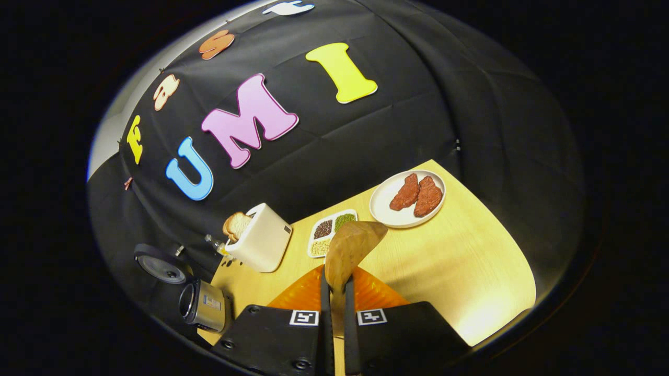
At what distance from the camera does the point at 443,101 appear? about 49.8 centimetres
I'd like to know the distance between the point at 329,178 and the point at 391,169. about 26.1 centimetres
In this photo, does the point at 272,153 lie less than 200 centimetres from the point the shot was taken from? yes
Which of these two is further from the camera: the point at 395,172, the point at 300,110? the point at 395,172
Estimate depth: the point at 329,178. about 67.8 centimetres
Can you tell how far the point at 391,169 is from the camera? about 66.5 centimetres
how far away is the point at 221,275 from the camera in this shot about 60.1 centimetres
